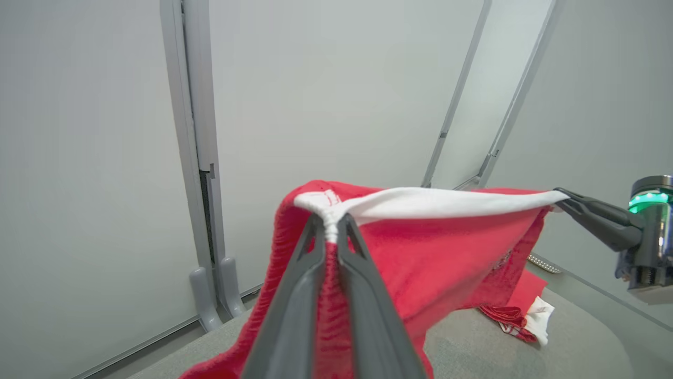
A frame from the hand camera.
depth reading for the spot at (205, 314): 600 mm
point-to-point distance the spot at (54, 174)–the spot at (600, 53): 1154 mm
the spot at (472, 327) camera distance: 438 mm
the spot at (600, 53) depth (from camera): 627 mm
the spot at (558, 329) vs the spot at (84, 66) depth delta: 165 mm
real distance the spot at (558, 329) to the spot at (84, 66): 837 mm
